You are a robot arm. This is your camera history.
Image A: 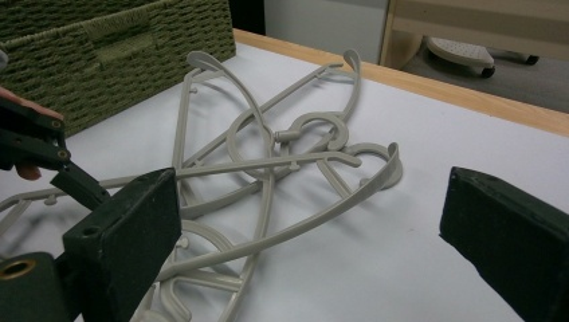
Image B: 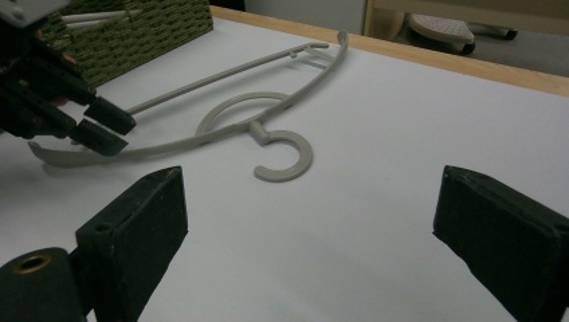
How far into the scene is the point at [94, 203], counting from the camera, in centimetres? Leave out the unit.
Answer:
26.0
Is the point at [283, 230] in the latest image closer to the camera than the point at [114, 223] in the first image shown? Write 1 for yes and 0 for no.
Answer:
0
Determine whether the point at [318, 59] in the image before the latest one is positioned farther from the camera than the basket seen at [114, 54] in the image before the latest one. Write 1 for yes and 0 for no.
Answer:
1
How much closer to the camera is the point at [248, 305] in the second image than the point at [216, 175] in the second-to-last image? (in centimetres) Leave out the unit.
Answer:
12.2
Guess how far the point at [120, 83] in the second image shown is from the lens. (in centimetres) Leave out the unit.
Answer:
41.2
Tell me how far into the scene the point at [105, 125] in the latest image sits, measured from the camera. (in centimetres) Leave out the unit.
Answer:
27.8
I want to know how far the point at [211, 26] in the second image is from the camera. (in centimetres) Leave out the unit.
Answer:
52.4
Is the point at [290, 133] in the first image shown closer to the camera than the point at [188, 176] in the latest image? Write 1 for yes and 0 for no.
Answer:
0
